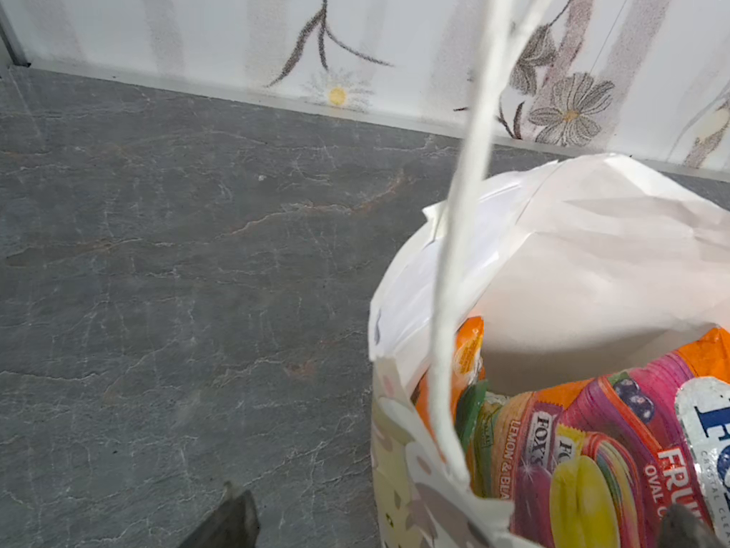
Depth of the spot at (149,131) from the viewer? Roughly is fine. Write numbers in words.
forty-eight centimetres
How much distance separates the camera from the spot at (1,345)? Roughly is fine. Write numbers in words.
thirty-seven centimetres
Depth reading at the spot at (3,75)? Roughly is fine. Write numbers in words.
fifty centimetres
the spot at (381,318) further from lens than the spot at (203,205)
no
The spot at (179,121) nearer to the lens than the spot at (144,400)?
no
